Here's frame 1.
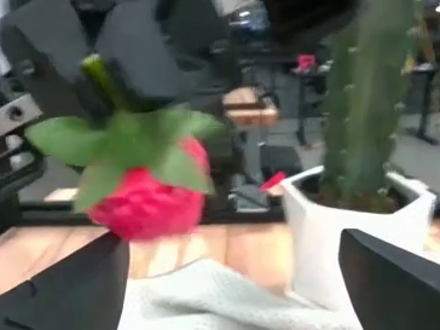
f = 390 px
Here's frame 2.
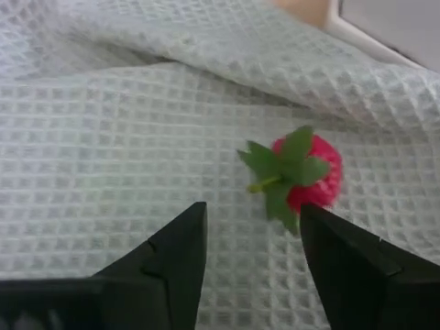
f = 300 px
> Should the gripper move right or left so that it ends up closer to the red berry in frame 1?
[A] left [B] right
A
